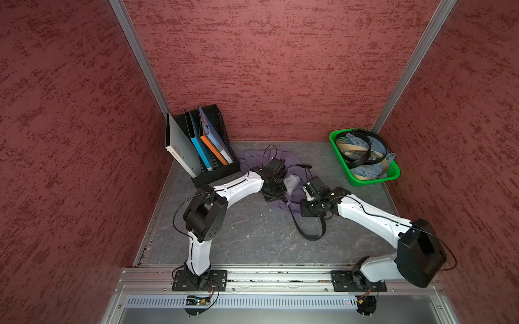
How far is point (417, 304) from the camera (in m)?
0.722
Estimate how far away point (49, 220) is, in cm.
51.0
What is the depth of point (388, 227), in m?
0.471
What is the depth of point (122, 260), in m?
0.774
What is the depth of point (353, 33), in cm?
79.0
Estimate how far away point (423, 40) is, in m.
0.798
